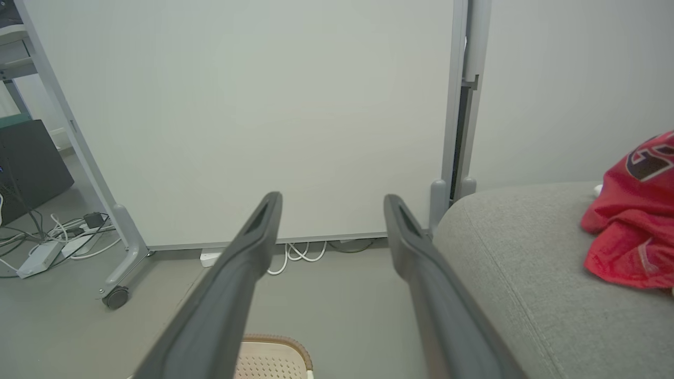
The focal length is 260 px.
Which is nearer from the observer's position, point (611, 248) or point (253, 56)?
point (611, 248)

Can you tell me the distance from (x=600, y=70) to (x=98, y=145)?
1260 millimetres

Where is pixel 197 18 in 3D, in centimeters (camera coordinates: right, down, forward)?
(-29.3, -36.1, 53.5)

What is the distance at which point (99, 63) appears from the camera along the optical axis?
1.907 feet

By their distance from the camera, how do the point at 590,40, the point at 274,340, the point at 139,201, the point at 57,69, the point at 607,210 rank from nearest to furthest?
the point at 607,210, the point at 274,340, the point at 590,40, the point at 57,69, the point at 139,201

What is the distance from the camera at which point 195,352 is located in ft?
0.170

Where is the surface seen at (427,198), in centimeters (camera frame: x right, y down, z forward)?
(25.9, 3.2, 72.0)

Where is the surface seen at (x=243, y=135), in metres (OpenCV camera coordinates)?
(-0.233, -0.132, 0.650)

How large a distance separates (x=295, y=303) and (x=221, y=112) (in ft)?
1.710

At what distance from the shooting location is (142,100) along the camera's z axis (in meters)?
0.619

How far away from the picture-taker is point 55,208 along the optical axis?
4.673ft

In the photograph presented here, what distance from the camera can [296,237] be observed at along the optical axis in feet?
2.600

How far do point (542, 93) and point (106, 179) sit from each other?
3.832 feet

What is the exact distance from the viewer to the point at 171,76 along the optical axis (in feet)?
1.937

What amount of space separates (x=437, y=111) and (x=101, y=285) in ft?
3.728

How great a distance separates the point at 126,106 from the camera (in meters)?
0.626

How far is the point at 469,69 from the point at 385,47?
0.652ft

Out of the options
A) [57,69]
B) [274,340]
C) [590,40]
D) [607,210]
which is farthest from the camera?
[57,69]

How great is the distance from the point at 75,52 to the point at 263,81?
453 millimetres

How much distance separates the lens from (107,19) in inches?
21.22

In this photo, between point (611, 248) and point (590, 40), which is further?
point (590, 40)

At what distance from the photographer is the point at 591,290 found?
0.224m
